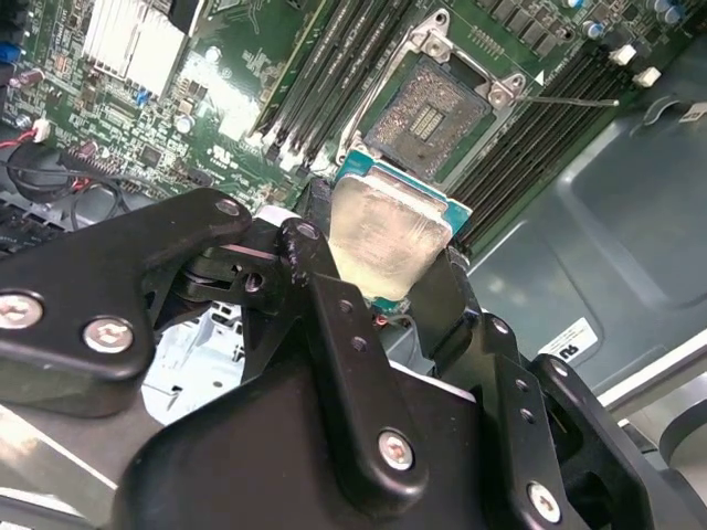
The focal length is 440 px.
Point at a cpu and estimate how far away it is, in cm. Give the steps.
Location: (388, 234)
Opposite edges: (331, 203), (432, 261)
Size in the image = √((432 − 331)² + (261 − 203)²) = 116 px
True size ≈ 4.0 cm
Depth = focal length × true size ÷ size in the image = 440 × 4.0 ÷ 116 = 15.2 cm
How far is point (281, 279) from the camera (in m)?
0.106
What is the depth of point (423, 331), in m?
0.140
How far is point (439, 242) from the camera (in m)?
0.146
